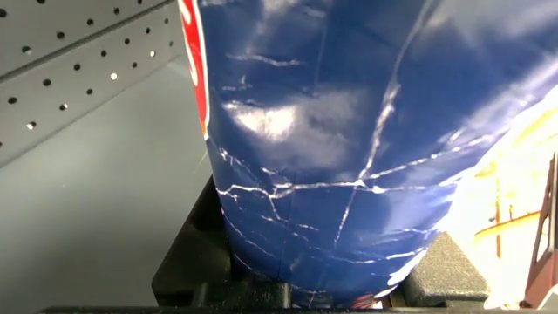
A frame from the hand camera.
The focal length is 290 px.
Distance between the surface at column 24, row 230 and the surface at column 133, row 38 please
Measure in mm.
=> 178
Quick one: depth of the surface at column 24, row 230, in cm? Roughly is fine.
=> 17
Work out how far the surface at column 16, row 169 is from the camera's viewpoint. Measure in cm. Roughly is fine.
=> 19
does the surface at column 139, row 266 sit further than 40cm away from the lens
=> no
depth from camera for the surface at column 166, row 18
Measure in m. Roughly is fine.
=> 0.28
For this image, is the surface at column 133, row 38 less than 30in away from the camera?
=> yes
